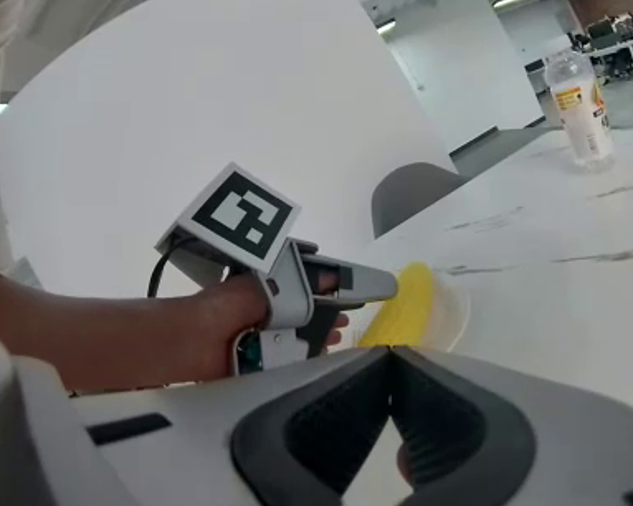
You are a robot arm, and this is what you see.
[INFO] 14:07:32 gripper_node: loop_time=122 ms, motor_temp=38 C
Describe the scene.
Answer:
A person's arm reaches in from the left, with the hand in a grey gripper device that carries a black and white square marker. Its tip is at a yellow object beside a pale, round-edged item on a white marbled table, and a bottle with a yellow and white label stands further back. Behind the table are a grey chair, white walls and part of an office-like room.
I want to know how far point column 156, row 167 is from the bottle @ column 575, row 113.
Answer:
~1.71 metres
Check whether the distance from the camera to point column 182, row 333 is below 0.4 metres.
Answer:
Yes
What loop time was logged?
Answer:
The logged loop time was 122 ms.
Tell me the distance from the camera to the bottle @ column 575, row 113.
Answer:
Around 0.17 metres.
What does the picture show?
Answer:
A hand-held gripper with a square marker reaches a yellow object on a white marbled table, seen from above another gripper's dark jaws.
Estimate depth: point column 361, row 161.
Answer:
Somewhere near 1.22 metres.
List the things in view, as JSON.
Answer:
["arm and hand", "grey gripper device", "black and white square marker", "black cable", "yellow object", "bottle", "white marbled table", "grey chair", "white walls", "ceiling lights", "dark gripper jaws"]
